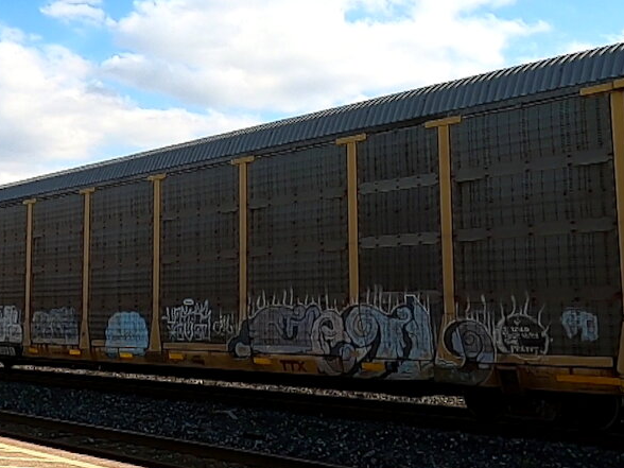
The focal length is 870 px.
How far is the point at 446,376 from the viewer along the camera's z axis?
10.8 meters

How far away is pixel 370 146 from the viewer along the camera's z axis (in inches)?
463

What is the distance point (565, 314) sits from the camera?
9.89 m

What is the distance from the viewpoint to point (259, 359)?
12769 mm

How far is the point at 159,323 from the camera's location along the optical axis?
14.4 meters

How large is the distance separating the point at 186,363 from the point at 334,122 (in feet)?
14.9

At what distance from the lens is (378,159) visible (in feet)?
38.2

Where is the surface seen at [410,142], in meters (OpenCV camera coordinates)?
(1.23, -1.17, 11.34)

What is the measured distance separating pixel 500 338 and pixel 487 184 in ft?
5.81

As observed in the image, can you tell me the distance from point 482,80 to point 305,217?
10.1 feet

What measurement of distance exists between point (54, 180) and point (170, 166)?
4003 millimetres

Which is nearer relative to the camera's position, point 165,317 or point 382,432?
point 382,432

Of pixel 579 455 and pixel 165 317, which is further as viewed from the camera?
pixel 165 317

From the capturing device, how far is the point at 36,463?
873 cm

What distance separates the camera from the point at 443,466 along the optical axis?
942 centimetres

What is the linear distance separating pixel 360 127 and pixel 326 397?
17.3 ft

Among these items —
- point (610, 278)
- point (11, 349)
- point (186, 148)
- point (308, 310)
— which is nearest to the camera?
point (610, 278)

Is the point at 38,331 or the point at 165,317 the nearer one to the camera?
the point at 165,317

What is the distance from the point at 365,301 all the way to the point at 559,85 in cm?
358

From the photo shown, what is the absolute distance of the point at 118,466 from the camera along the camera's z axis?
8.82 meters

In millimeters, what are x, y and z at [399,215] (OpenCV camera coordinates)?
(1085, -237, 11320)

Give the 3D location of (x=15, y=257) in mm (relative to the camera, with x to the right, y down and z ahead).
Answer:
(-6276, 514, 17874)

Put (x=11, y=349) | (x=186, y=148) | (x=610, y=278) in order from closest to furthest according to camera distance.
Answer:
(x=610, y=278), (x=186, y=148), (x=11, y=349)
